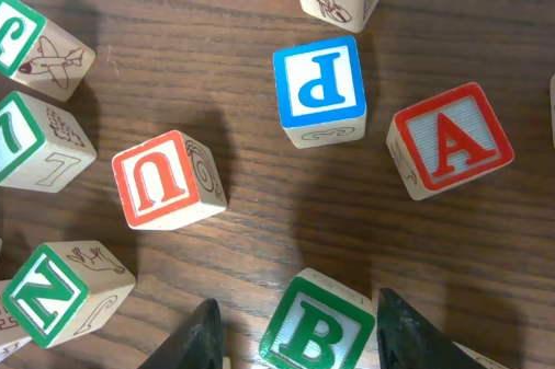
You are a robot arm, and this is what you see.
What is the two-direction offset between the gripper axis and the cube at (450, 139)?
right: 5.2 cm, up: 4.0 cm
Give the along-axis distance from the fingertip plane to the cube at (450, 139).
around 4.0 cm
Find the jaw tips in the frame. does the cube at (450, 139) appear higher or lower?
higher
